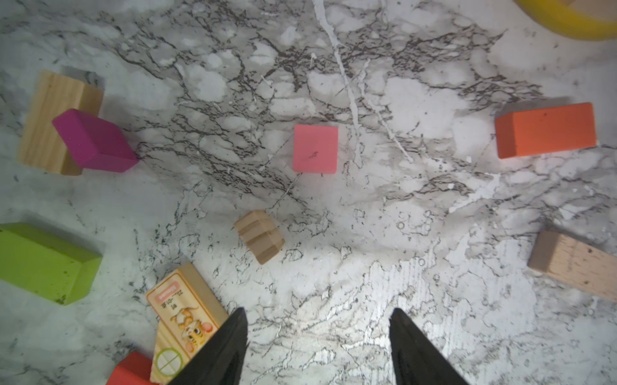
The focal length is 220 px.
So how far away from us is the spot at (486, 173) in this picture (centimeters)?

~16.6 centimeters.

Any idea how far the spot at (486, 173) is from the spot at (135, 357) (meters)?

~0.288 meters.

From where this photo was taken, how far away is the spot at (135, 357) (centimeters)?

~15.3 centimeters.

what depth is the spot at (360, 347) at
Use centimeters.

~16.3 centimeters.

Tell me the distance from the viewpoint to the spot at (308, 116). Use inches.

~6.3 inches.

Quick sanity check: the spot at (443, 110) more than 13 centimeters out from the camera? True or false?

True.

